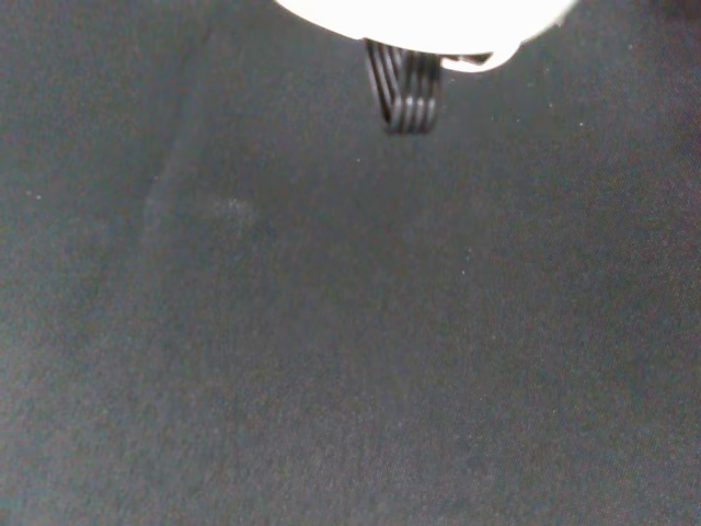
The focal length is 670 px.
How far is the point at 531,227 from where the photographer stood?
19.9cm

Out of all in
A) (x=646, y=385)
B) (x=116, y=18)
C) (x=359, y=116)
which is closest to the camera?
(x=646, y=385)

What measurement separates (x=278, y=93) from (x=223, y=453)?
117mm

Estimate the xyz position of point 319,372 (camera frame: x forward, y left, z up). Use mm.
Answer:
(207, 11, -34)

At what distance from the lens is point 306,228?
21.4 centimetres

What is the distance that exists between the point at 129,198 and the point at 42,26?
7.4 cm

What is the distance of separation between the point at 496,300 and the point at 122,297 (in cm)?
12.2

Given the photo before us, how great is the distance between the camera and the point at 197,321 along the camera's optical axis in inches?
8.55

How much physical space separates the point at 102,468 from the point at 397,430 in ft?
0.32

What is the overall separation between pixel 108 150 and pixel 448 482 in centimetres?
15.6

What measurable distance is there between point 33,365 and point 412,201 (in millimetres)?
138

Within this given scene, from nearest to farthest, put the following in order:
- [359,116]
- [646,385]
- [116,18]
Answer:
[646,385], [359,116], [116,18]

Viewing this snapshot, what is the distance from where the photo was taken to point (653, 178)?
0.637ft

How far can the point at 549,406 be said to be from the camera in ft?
0.63

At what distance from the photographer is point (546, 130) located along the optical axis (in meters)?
0.20

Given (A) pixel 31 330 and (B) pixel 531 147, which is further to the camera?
(A) pixel 31 330

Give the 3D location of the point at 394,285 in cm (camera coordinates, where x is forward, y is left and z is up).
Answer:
(20.5, -1.3, -0.7)

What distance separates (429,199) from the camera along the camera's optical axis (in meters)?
0.21

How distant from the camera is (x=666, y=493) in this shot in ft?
0.60

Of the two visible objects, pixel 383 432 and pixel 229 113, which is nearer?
pixel 383 432

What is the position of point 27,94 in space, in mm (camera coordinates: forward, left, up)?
(241, 116, 60)

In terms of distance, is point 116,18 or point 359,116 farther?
point 116,18

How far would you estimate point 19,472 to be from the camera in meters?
0.22
